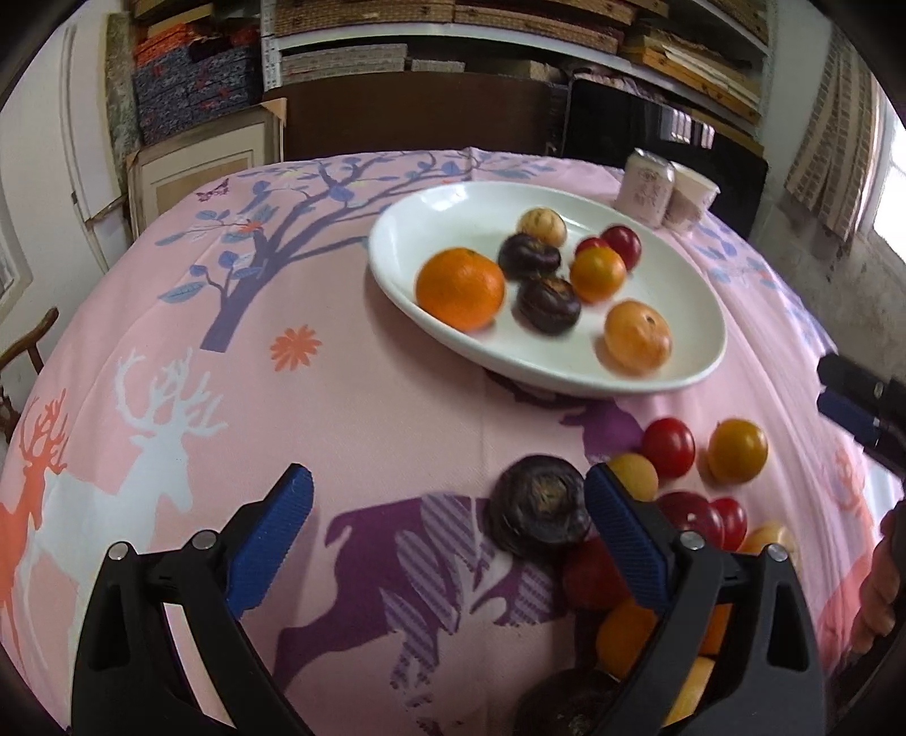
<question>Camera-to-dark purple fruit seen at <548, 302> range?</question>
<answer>18.4 cm</answer>
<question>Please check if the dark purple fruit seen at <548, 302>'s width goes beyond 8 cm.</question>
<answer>Nope</answer>
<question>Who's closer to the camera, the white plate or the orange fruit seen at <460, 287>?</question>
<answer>The orange fruit</answer>
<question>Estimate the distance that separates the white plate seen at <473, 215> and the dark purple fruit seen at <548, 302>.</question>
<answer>13.9 cm</answer>
